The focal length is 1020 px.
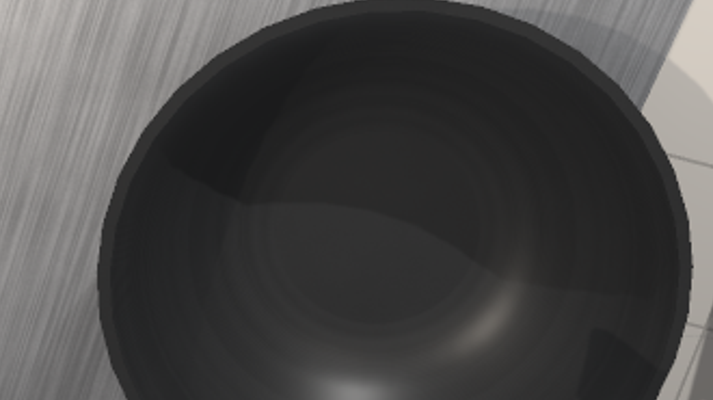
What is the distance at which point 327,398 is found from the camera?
0.278m

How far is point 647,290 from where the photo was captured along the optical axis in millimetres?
249

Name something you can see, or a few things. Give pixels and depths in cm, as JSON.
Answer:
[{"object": "bowl", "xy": [394, 267], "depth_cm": 27.8}]

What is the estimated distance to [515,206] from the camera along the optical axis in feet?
0.895

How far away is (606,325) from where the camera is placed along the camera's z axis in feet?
0.855

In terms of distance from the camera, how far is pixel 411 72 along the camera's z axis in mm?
252

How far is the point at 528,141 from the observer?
260mm
